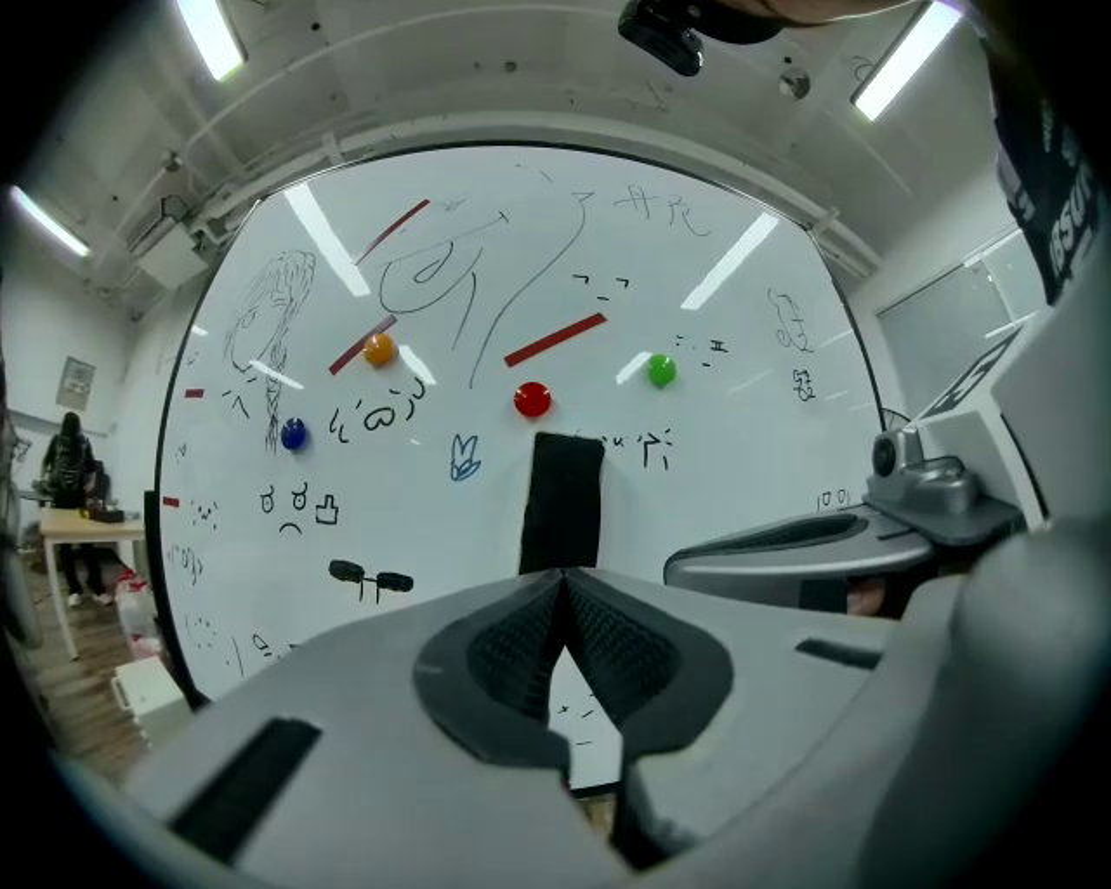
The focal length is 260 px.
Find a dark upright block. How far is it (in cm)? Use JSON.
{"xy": [559, 502], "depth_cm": 20.1}
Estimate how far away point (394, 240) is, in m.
0.228
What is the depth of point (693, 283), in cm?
26.5
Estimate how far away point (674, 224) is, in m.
0.283
